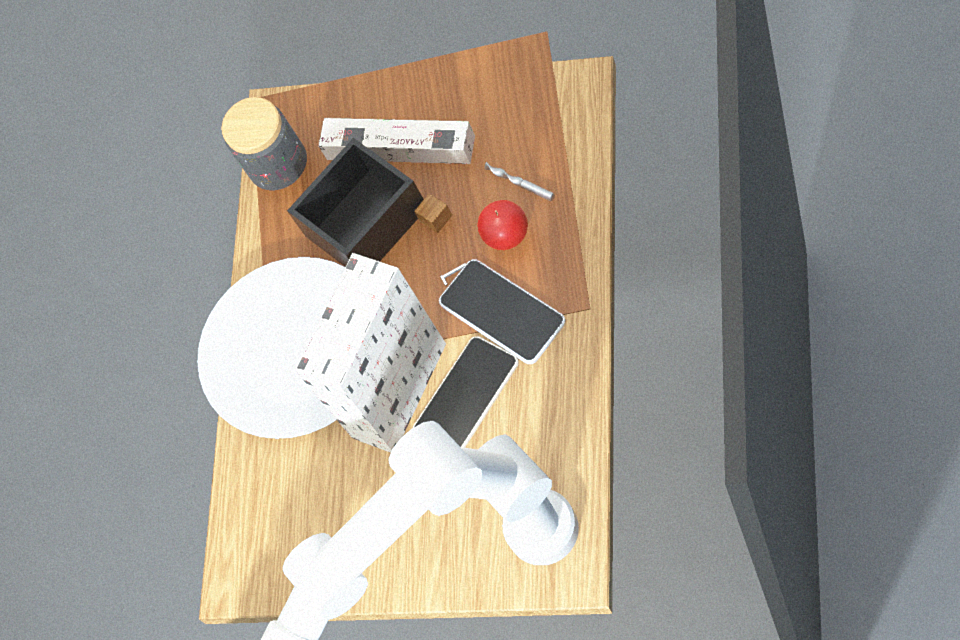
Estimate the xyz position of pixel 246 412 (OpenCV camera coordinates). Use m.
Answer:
(-0.294, 0.117, 2.365)

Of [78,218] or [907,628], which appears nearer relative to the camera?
[907,628]

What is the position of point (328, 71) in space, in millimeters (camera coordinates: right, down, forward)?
(-272, -445, 3361)

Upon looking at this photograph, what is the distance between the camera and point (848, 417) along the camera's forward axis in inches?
113.49

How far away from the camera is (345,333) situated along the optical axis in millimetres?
2132

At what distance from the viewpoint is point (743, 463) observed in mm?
1723

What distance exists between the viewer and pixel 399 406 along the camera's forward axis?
2.28 metres

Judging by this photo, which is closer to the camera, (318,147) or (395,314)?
(395,314)

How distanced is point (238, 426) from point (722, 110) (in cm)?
80.1

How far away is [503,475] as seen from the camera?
199.1 centimetres

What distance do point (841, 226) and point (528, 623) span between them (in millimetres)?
809

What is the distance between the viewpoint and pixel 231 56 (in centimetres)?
342.4

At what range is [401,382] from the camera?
226.1 centimetres

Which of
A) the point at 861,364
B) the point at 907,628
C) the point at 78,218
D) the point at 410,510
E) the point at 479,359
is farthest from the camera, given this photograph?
the point at 78,218

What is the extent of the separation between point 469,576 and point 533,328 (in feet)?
1.05

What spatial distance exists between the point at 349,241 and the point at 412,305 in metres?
0.25

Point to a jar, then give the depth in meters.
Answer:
(264, 143), 2.400 meters

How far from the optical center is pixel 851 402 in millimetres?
2891
